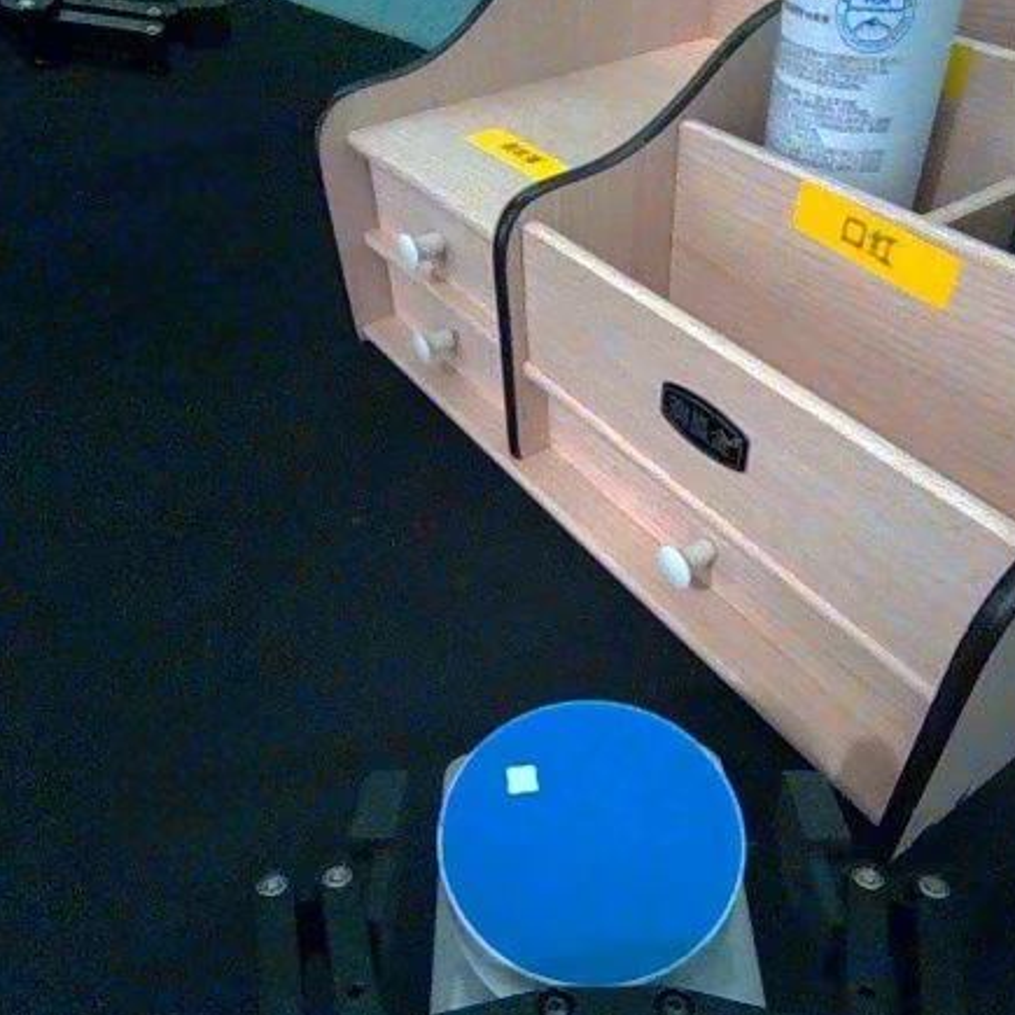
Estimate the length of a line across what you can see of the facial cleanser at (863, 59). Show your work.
Physical size: about 4.2 cm
Opposite edges: (779, 39), (940, 78)
Size in pixels = sqrt((940 - 779)^2 + (78 - 39)^2) = 166 px
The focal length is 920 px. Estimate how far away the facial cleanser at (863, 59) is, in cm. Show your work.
Distance from the camera = focal length * physical size / size in pixels = 920 * 4.2 / 166 = 23.3 cm
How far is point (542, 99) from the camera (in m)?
0.343
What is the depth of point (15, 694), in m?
0.255
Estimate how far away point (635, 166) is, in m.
0.267
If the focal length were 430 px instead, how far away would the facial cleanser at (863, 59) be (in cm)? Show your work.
Distance from the camera = focal length * physical size / size in pixels = 430 * 4.2 / 166 = 10.9 cm
